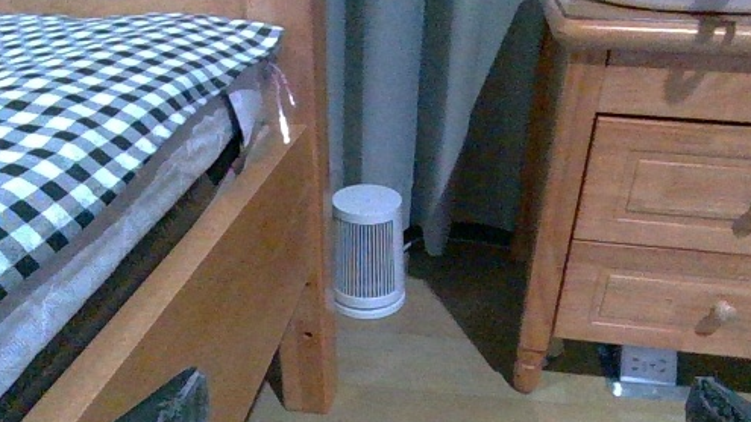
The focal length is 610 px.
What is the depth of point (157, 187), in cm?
35.4
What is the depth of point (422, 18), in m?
0.919
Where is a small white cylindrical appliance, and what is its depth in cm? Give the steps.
Pixel: (367, 249)
Edge pixels: (368, 184), (368, 318)
Size in pixels = 318 - 184 = 134 px
Real size ≈ 21.6 cm
Depth = focal length * real size / size in pixels = 610 * 21.6 / 134 = 98.3 cm
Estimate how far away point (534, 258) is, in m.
0.733
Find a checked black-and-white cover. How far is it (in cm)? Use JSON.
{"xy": [43, 123], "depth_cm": 29.1}
